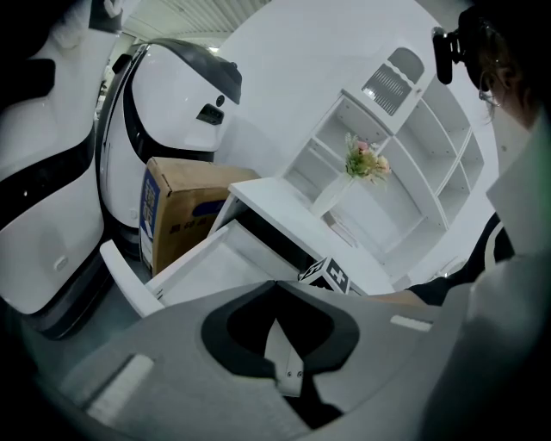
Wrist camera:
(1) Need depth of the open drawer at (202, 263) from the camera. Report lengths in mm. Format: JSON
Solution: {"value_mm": 303}
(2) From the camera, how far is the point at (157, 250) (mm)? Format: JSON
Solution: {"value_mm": 339}
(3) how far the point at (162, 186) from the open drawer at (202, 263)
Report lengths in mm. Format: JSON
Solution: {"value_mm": 217}
